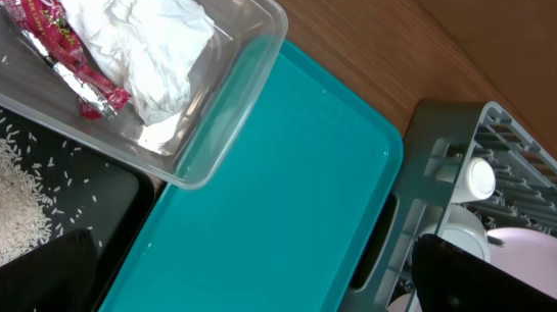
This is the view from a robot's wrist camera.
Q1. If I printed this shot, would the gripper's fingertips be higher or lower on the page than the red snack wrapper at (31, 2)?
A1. lower

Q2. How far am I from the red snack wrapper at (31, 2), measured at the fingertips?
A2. ~292 millimetres

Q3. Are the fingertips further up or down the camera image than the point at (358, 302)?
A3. up

